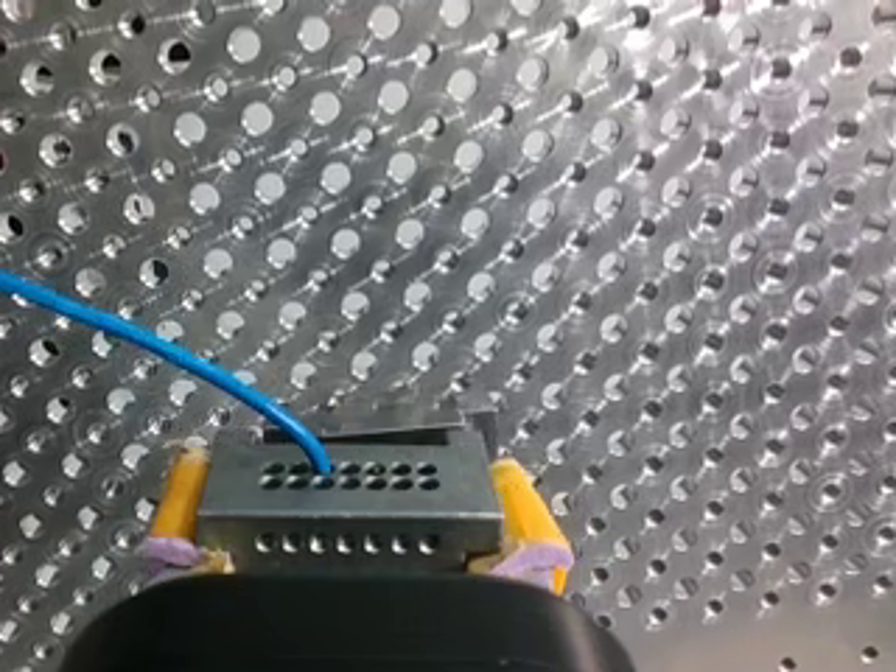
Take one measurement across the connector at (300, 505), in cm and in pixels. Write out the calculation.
Physical size ≈ 4.4 cm
Endpoints: (190, 514), (494, 490)
Size in the image = √((494 - 190)² + (514 - 490)²) = 305 px
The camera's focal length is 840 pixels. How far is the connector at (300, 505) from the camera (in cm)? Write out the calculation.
Depth = focal length · physical size / size in the image = 840 · 4.4 / 305 = 12.1 cm
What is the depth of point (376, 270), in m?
0.264
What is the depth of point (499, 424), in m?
0.279
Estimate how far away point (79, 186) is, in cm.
25.2
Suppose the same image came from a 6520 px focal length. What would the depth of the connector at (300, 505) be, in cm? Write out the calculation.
Depth = focal length · physical size / size in the image = 6520 · 4.4 / 305 = 94.1 cm
